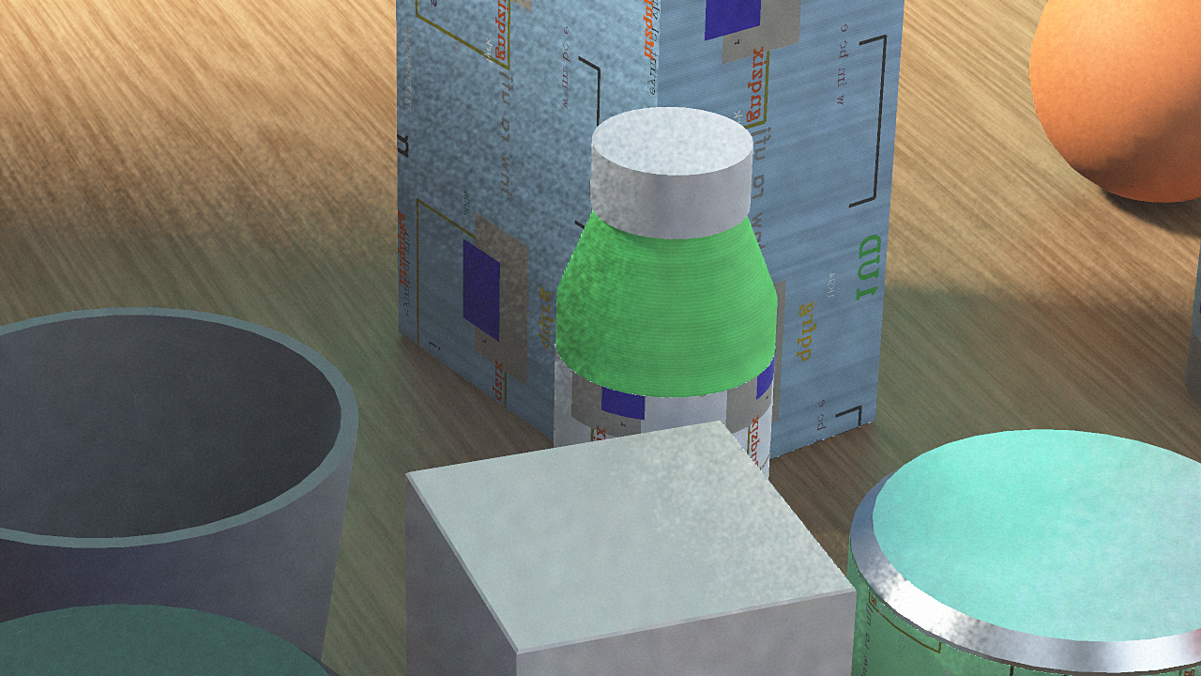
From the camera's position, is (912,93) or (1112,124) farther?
(912,93)

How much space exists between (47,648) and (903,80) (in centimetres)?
48.8

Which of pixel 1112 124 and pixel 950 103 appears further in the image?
pixel 950 103

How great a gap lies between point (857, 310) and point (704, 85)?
0.257ft

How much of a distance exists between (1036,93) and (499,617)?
31.9cm

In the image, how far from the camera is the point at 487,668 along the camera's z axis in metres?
0.573

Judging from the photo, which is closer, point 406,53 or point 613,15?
point 613,15

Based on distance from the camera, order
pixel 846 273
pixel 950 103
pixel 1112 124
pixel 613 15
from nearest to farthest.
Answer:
pixel 613 15 < pixel 846 273 < pixel 1112 124 < pixel 950 103

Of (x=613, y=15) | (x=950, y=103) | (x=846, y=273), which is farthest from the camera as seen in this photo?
(x=950, y=103)

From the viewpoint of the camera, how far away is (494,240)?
73.4 centimetres

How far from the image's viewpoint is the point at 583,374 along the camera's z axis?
0.634 meters

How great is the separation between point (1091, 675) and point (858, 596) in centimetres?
5.1

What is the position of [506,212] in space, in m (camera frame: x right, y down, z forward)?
(-0.020, -0.027, 0.727)

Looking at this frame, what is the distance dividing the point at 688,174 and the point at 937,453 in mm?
91

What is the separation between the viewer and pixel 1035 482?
658 mm

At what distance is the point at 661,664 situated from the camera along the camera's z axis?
56.7 cm

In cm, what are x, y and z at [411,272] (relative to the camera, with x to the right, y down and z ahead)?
(-4.3, -1.5, 76.7)

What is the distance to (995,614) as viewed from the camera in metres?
0.616

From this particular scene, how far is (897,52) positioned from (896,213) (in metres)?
0.140

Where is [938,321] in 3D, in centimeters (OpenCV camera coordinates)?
(7.9, -0.4, 79.1)

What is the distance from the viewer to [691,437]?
0.618 metres

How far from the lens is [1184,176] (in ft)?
2.699

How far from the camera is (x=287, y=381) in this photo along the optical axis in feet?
1.979
